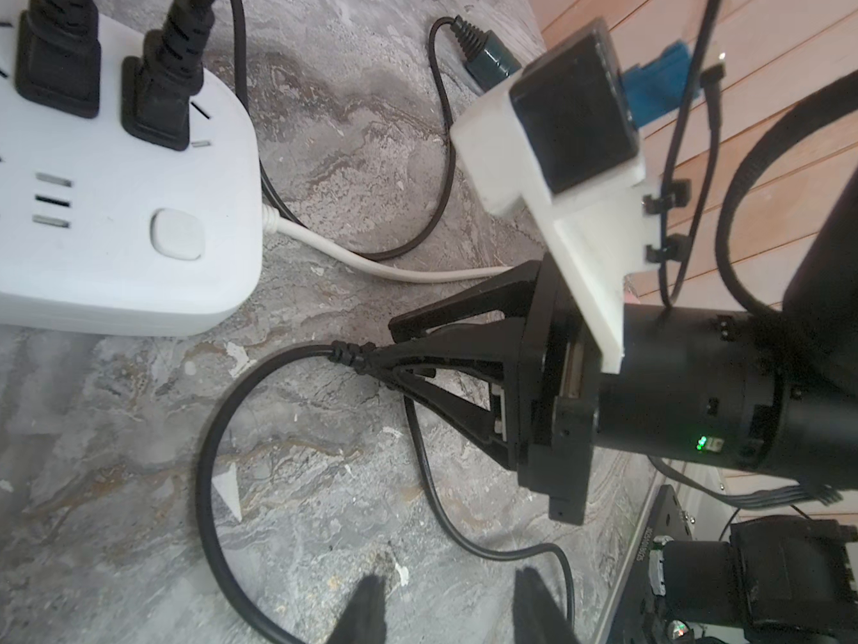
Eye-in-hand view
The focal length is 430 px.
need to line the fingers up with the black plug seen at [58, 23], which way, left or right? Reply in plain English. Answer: Going by the photo, left.
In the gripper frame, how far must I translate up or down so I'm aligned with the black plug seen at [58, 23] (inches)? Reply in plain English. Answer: 4 inches up.
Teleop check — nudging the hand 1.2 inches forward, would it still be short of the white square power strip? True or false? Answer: True.
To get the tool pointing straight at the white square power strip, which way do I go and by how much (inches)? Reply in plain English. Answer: Adjust 4 inches left and 3 inches up.
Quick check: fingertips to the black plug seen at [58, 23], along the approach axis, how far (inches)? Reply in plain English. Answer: The black plug seen at [58, 23]: 3 inches.
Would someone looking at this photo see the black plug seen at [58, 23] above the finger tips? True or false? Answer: True.
